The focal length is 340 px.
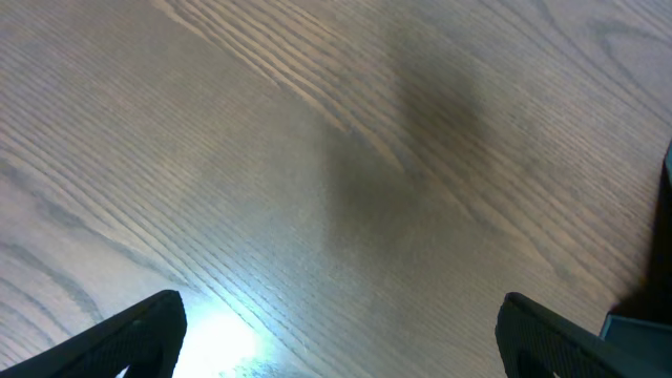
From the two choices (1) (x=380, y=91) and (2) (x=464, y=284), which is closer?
(2) (x=464, y=284)

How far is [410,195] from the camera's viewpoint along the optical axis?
0.304 meters

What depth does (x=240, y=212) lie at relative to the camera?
290 millimetres

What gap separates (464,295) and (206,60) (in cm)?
31.2

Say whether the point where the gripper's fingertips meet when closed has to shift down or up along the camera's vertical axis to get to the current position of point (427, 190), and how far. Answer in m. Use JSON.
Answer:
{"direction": "up", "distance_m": 0.033}

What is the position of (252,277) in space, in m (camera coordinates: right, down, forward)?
(-0.071, 0.073, 0.282)

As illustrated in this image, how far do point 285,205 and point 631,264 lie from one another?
319 millimetres

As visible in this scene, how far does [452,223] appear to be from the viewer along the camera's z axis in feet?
0.992

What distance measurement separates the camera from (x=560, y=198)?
0.314 meters

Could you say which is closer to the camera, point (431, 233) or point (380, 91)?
point (431, 233)

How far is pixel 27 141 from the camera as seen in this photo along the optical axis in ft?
0.945

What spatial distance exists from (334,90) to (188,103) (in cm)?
13.2

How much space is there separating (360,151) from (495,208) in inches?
5.20

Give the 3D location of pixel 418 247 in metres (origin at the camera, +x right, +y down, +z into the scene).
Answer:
(0.070, 0.050, 0.296)

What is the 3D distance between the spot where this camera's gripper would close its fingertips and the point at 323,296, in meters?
0.196

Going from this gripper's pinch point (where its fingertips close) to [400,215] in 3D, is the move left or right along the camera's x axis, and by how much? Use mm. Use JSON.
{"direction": "right", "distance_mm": 56}

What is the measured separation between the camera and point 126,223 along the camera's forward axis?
0.925ft

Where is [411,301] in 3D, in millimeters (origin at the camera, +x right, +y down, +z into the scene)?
(61, 95, 288)

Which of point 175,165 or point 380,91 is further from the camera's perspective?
point 380,91

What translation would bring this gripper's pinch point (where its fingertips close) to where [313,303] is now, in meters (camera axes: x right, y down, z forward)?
(-0.020, 0.061, 0.186)

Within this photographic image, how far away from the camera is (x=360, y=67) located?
32.3 cm

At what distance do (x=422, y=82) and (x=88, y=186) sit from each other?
1.018 feet

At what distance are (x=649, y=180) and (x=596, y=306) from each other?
0.135 metres

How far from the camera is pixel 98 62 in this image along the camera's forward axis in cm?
30.5

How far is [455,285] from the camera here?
293 millimetres
